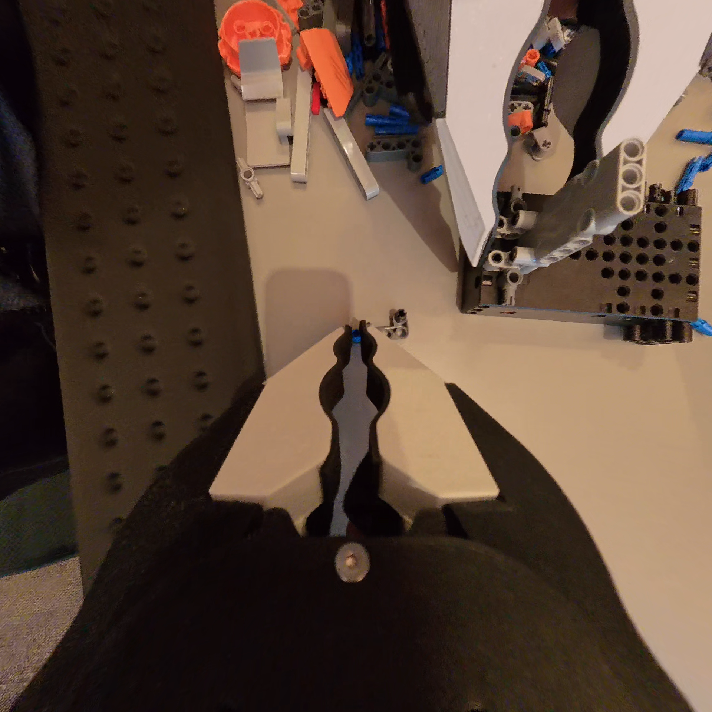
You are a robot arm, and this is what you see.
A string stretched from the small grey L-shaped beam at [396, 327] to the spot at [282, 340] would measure 64 mm.
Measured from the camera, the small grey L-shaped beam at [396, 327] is 164 mm away.
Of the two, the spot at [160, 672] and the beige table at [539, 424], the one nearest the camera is the spot at [160, 672].
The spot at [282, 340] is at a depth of 167 mm.
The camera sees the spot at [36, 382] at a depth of 149 mm.
